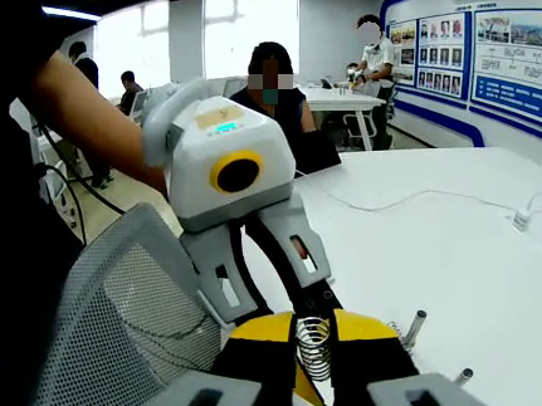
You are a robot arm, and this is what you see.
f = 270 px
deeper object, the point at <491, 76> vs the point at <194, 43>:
point at <194, 43>
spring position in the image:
<313, 346>
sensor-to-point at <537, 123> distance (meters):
1.28
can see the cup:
no
